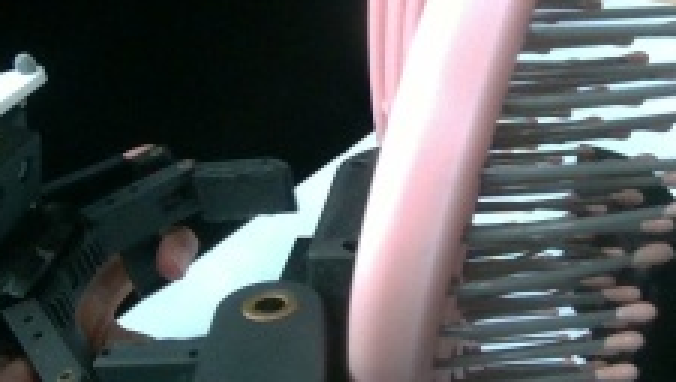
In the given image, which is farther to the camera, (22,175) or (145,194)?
(145,194)

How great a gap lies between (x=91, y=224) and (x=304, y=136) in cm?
101.5

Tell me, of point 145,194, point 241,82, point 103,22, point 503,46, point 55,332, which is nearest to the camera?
point 503,46

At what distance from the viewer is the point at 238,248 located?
0.49m

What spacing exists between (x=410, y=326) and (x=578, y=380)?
27 millimetres

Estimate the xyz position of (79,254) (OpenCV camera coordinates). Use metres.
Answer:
(-0.089, 0.022, 0.242)

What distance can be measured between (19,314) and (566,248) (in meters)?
0.19

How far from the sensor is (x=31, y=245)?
0.764ft

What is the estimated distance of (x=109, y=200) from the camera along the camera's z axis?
0.26 m

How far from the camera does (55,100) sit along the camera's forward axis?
1.06 m

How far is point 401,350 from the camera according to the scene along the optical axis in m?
0.07

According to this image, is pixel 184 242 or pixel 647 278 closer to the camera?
pixel 647 278

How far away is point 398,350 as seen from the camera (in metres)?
0.07

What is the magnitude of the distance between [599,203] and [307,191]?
0.43 metres

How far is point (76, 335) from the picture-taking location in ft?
0.76

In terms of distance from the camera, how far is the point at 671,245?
0.07m

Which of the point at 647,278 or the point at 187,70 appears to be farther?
the point at 187,70

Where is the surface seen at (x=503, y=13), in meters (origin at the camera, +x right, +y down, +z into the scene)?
(0.014, -0.015, 0.055)

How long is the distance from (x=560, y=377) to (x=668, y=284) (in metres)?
0.02

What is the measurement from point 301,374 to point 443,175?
0.078 feet

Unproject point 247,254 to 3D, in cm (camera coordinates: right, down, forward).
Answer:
(-6.2, 4.5, 47.9)

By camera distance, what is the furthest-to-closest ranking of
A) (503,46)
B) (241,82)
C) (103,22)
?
(241,82) → (103,22) → (503,46)

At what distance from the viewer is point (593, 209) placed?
2.97 inches
